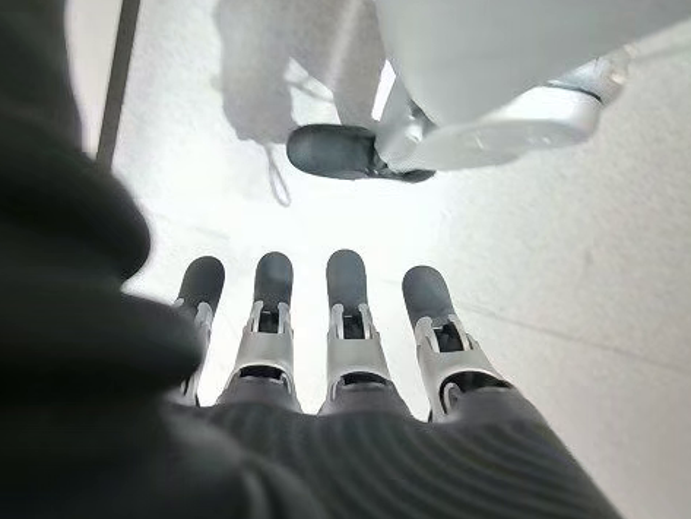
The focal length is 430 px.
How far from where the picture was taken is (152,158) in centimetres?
49.3

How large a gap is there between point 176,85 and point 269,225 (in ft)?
0.632

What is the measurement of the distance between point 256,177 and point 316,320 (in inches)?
7.61

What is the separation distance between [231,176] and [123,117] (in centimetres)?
14.4

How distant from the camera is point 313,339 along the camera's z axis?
0.554m

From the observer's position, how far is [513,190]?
527 mm

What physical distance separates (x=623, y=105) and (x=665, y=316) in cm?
24.0

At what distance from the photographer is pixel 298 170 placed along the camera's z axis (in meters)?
0.496

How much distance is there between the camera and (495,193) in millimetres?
527

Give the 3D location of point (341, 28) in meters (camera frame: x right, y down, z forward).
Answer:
(-0.007, -0.248, 0.480)

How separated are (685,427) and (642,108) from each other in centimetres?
37.5

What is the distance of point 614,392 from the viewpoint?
572mm

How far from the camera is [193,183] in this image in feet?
1.653

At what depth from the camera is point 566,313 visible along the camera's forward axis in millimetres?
555

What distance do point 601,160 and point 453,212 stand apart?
0.157 metres

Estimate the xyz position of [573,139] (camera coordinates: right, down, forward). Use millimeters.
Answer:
(115, -61, 249)

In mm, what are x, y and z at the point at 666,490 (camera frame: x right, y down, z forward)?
(392, 286, 594)

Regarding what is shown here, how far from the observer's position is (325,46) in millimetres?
482
